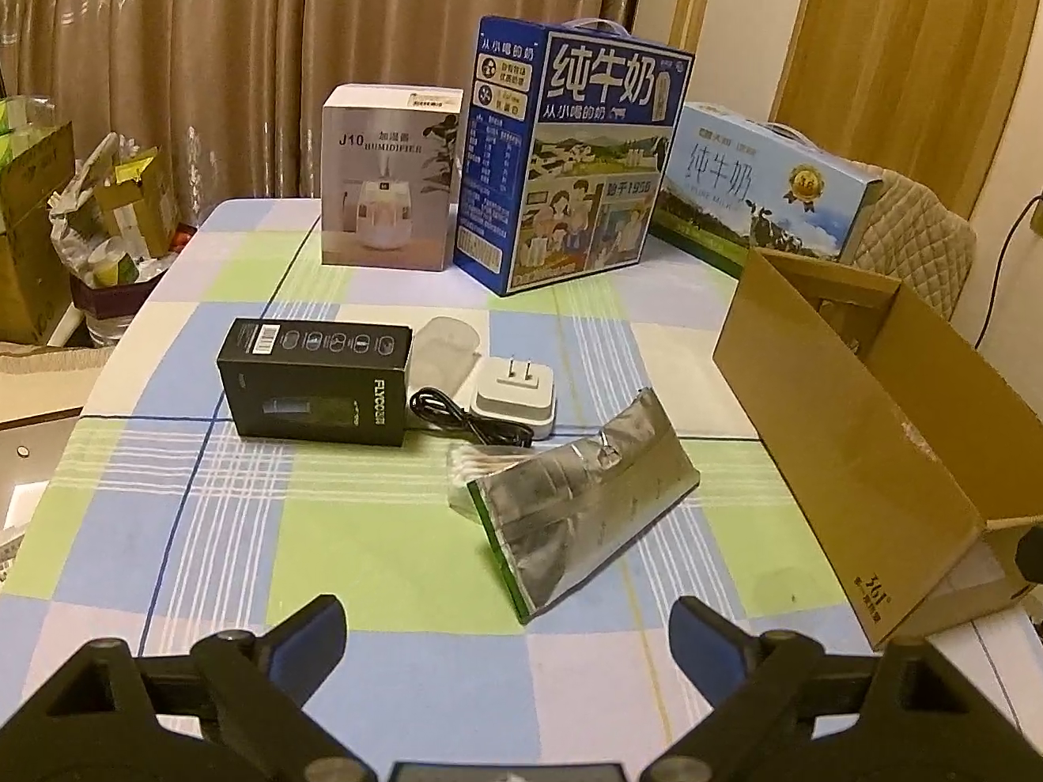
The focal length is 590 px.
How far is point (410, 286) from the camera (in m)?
0.584
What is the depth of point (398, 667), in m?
0.299
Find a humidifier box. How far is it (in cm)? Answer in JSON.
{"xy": [387, 172], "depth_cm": 52.5}
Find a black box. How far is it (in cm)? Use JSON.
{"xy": [294, 379], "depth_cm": 36.4}
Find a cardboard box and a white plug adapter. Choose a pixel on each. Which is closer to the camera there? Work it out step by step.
Cardboard box: pixel (918, 469), depth ≈ 30.2 cm
White plug adapter: pixel (509, 390), depth ≈ 44.0 cm
Comparison: 30.2 < 44.0
Closer: cardboard box
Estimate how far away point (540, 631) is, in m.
0.329
